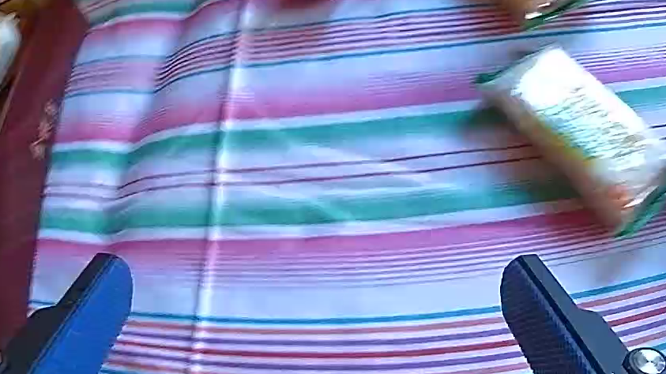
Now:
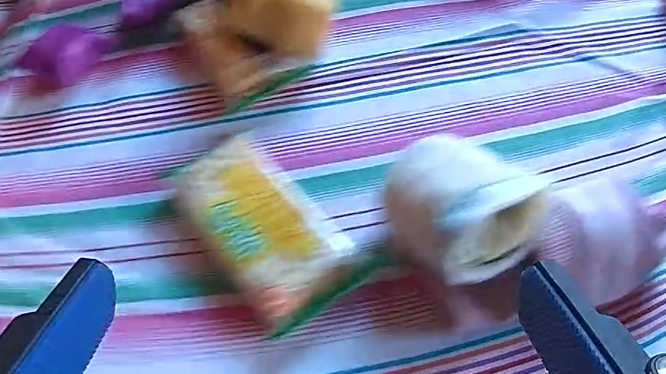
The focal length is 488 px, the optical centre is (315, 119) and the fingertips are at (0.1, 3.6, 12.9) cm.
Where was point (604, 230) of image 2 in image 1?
out of view
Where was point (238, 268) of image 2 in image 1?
[584, 168]
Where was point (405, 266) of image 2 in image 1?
out of view
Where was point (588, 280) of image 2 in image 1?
out of view
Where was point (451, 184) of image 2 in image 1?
out of view
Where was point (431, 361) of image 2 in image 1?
out of view
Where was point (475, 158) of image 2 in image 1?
out of view
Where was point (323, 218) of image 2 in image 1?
[645, 127]
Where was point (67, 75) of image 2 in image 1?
out of view
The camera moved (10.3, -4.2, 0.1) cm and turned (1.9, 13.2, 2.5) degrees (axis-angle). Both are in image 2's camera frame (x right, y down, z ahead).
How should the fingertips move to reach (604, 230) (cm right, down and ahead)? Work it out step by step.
In image 1: out of view, so can't triangulate
Depth by eye: about 17.4 cm
Right of the camera: about 12.1 cm
Down from the camera: about 4.6 cm
From the fingertips = (right, down, depth) - fingertips = (12.1, 4.6, 17.4) - (0.1, 3.6, 12.9) = (12.0, 1.0, 4.5) cm
Would the fingertips close on that exact spot? no
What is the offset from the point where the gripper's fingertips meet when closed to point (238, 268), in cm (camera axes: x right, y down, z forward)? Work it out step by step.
In image 1: (584, 168)
Lens distortion: too large to triangulate
Depth by eye: about 20.3 cm
Right of the camera: about -3.3 cm
Down from the camera: about 6.5 cm
From the fingertips = (right, down, depth) - fingertips = (-3.3, 6.5, 20.3) - (0.1, 3.6, 12.9) = (-3.4, 2.9, 7.4) cm
Would the fingertips close on that exact spot? no
